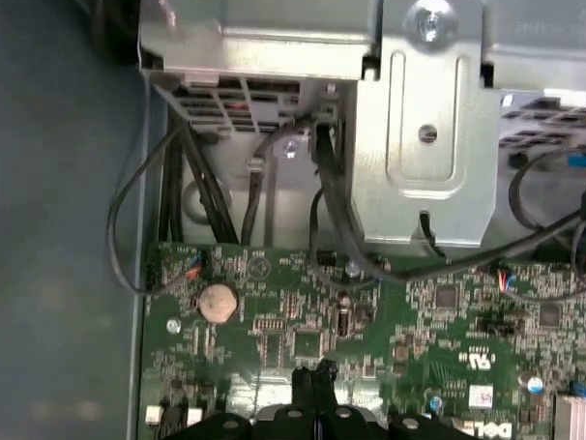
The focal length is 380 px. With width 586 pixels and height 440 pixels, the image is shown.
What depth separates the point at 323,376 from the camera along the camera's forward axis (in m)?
0.142

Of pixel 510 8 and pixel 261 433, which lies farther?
pixel 510 8

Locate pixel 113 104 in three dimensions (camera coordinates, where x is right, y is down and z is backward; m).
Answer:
(-0.077, -0.050, -0.164)

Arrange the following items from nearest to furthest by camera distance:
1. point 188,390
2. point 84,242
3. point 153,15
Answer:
point 153,15, point 84,242, point 188,390

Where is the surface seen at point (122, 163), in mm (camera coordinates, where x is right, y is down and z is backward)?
(-78, -26, -175)

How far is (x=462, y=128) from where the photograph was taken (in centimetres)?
12.7

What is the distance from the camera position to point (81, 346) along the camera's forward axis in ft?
0.484

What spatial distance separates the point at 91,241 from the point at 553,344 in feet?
0.788

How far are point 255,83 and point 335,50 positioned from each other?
3.0 cm

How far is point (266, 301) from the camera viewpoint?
0.207 metres

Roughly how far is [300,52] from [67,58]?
0.080 m

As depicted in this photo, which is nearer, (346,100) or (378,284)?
(346,100)

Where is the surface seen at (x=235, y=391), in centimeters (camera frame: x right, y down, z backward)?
(-3.1, 9.3, -20.6)

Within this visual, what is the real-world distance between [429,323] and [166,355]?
144mm

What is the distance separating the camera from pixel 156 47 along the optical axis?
127 mm

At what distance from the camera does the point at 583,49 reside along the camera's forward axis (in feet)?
0.425

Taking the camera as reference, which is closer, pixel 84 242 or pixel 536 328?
pixel 84 242

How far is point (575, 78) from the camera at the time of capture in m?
0.131

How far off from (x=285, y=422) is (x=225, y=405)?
0.391 feet

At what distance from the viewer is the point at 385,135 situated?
127 millimetres

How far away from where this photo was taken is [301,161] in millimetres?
222

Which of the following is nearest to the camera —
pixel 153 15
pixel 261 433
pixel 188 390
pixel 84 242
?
pixel 261 433

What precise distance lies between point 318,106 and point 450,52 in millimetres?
54
